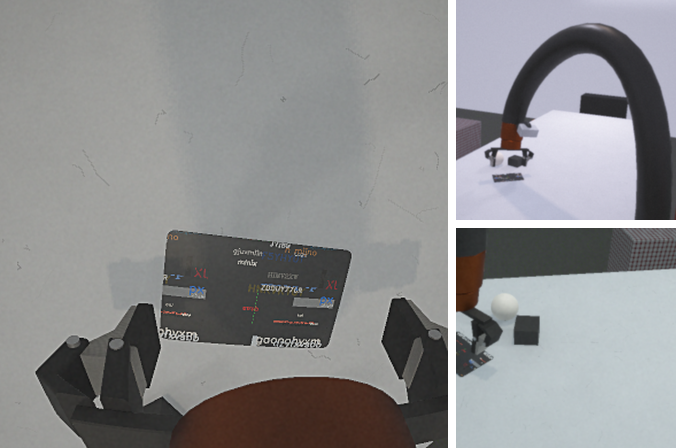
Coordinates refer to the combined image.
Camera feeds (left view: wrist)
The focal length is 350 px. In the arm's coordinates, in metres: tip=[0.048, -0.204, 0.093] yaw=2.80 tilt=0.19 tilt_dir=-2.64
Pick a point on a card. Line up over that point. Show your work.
Card: pixel (250, 291)
Where the gripper would land: (258, 288)
Error right in the image: about -0.004 m
Error up in the image: about -0.001 m
Image right, in the arm's axes = (cos(yaw), sin(yaw)) = (cos(2.80), sin(2.80)) = (-0.942, 0.335)
Image up, in the arm's axes = (-sin(yaw), cos(yaw)) = (-0.335, -0.942)
Move = error right * image right + error up * image up = -0.004 * (-0.942, 0.335) + (-0.001) * (-0.335, -0.942) = (0.004, 0.000) m
Target = tip + move = (0.048, -0.204) + (0.004, 0.000) = (0.052, -0.204) m
Length of the move = sqrt(0.004^2 + 0.000^2) = 0.004 m
Already lined up (within 0.02 m)? 0.004 < 0.02, so yes
